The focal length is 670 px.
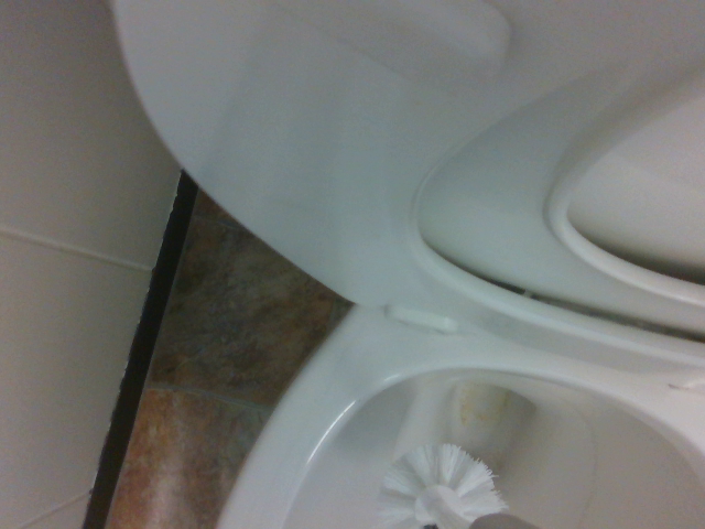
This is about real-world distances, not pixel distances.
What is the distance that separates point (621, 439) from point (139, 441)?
0.454 m

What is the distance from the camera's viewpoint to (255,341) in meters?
0.675

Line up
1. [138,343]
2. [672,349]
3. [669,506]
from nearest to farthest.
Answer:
1. [672,349]
2. [669,506]
3. [138,343]

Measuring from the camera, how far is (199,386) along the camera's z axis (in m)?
0.676

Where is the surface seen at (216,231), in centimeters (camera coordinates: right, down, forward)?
(-13.9, -2.7, 67.9)

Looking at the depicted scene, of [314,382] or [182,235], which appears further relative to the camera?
[182,235]

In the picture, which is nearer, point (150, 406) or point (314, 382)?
point (314, 382)

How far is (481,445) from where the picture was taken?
623 millimetres

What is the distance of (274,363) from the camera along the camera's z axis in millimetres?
674

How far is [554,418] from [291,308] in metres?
0.269

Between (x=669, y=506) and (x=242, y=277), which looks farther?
(x=242, y=277)

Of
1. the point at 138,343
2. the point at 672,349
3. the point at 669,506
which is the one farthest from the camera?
the point at 138,343

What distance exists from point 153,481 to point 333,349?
37.9cm

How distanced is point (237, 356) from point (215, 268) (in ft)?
0.302

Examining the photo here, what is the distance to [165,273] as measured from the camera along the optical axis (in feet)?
2.203

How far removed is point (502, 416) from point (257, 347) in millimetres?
248

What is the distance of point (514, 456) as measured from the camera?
599 mm

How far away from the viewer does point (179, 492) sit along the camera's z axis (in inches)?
26.64

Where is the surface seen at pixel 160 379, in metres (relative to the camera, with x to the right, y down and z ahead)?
(-0.195, 0.123, 0.678)

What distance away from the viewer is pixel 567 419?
1.846 feet

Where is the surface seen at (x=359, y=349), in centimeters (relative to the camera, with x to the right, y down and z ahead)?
(0.4, 5.4, 39.2)

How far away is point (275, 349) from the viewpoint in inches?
26.55
